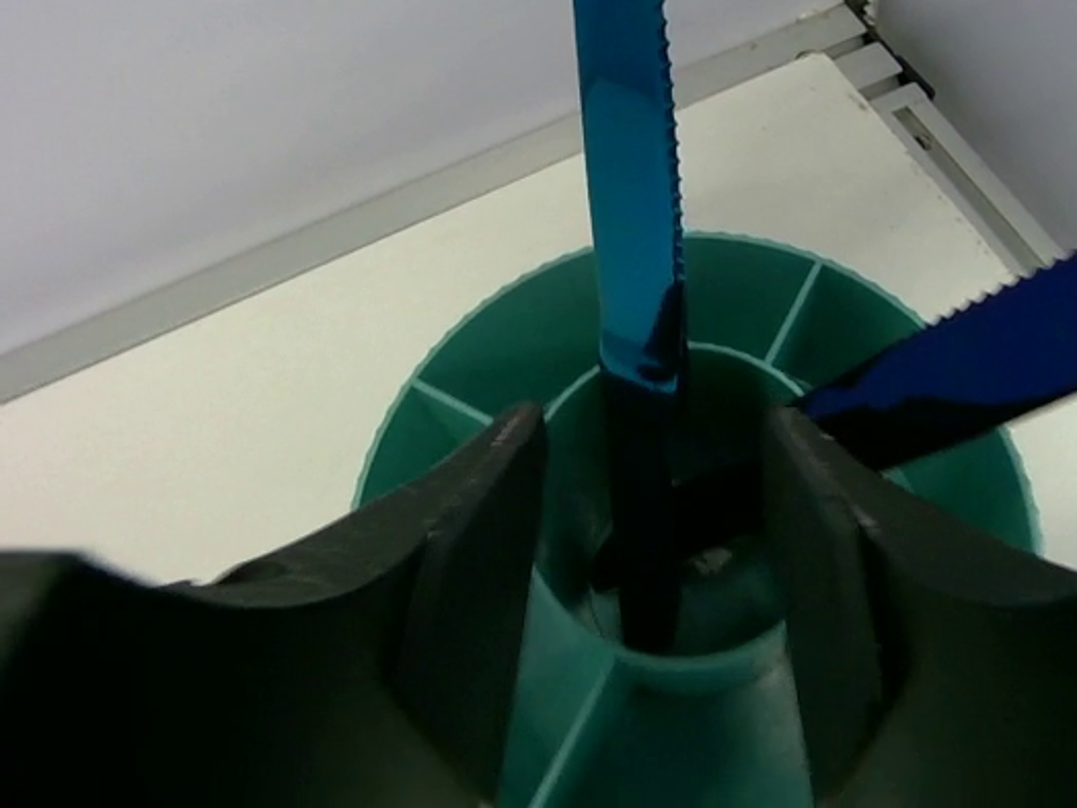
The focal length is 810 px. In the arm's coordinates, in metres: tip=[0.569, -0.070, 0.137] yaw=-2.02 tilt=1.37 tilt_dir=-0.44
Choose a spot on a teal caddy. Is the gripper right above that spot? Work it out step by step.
Teal caddy: at (484, 346)
Where the gripper would land: (650, 424)
Offset right in the image ≈ -0.045 m
Offset up in the image ≈ 0.038 m
Image right, in the arm's axes = (cos(yaw), sin(yaw)) = (cos(-2.02), sin(-2.02)) = (-0.434, -0.901)
Image up, in the arm's axes = (-sin(yaw), cos(yaw)) = (0.901, -0.434)
Move = offset right · image right + offset up · image up = -0.045 · (-0.434, -0.901) + 0.038 · (0.901, -0.434) = (0.054, 0.024) m
Target = tip + move = (0.569, -0.070) + (0.054, 0.024) = (0.623, -0.046) m
Length of the move = √(0.054² + 0.024²) = 0.059 m
Lined up (within 0.02 m)? 0.059 ≥ 0.02, so no
